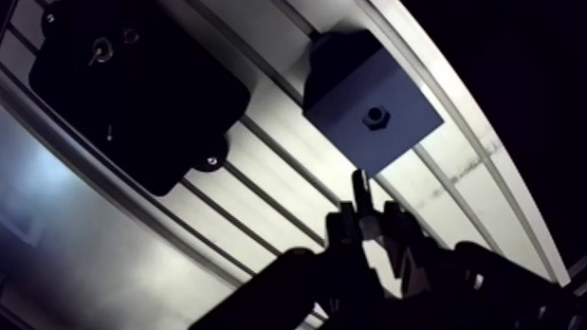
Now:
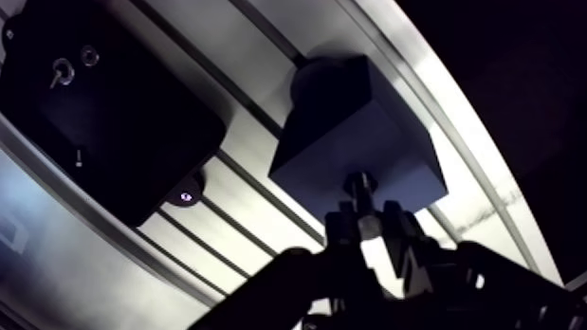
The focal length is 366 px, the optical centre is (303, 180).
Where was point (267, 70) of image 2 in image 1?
[287, 43]
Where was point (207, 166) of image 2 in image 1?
[230, 131]
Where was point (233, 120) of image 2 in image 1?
[257, 88]
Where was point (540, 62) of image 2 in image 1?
[512, 59]
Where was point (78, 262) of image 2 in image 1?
[96, 246]
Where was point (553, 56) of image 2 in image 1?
[524, 53]
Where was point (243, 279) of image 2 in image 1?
[259, 246]
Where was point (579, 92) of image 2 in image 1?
[552, 85]
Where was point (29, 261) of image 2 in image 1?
[44, 253]
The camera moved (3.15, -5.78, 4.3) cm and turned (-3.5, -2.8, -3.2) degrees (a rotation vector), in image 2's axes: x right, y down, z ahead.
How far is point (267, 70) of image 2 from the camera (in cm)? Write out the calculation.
Same point in image 1: (287, 43)
Lens distortion: too large to triangulate
Depth: about 24.0 cm
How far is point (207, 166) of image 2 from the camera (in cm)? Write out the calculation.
Same point in image 1: (230, 131)
Lens distortion: small
Corrected for the turn = (230, 131) rotated by (3.5, 2.8, 3.2) degrees = (251, 105)
Shift in y = 105 - 166 = -61 px
Pixels from centre = 105 - 180 = -75 px
Depth = (focal length * move down - pixels from centre * move ahead) / shift = (366 * (-5.78) - (-75) * 4.3) / (-61) = (-2115.48 - (-322.5)) / (-61) = -1792.98 / (-61) = 29.4 cm
